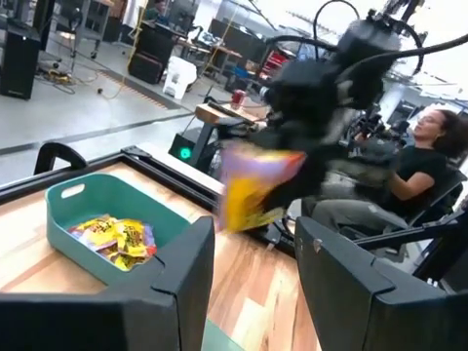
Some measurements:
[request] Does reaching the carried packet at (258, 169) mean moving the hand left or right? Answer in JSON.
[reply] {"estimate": "right"}
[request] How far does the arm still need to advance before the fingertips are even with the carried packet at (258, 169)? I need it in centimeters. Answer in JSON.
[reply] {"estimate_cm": 14.8}
